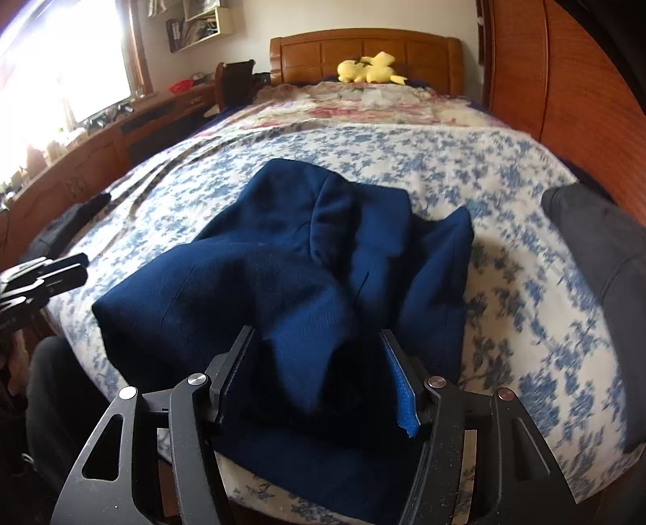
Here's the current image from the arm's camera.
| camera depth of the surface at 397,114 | 81.5 cm. |
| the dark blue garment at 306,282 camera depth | 14.8 cm. |
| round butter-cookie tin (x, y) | Not found. |
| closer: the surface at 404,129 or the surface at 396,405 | The surface at 396,405. |
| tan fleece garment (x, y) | Tan fleece garment not found. |
